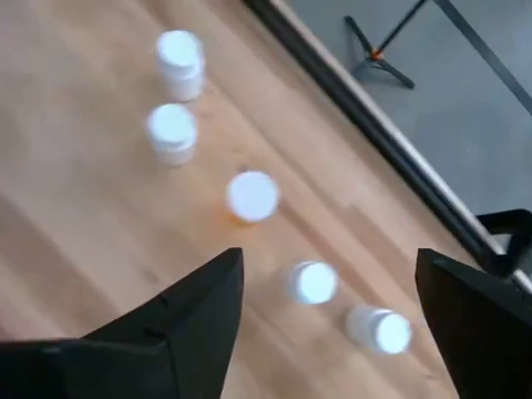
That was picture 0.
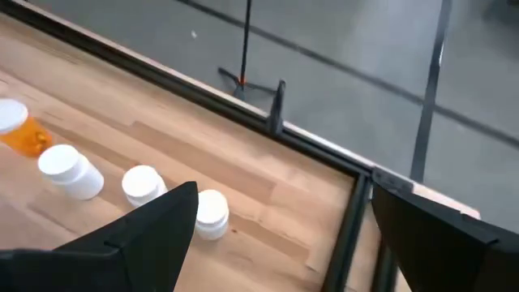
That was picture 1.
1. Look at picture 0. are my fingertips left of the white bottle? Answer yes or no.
no
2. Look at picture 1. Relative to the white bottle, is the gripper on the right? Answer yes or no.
yes
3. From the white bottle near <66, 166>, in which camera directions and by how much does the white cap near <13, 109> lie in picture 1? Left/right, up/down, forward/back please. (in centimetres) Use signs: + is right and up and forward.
[-8.1, 6.3, 2.9]
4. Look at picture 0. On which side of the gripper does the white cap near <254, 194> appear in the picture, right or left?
left
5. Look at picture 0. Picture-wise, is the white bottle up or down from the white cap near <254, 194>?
up
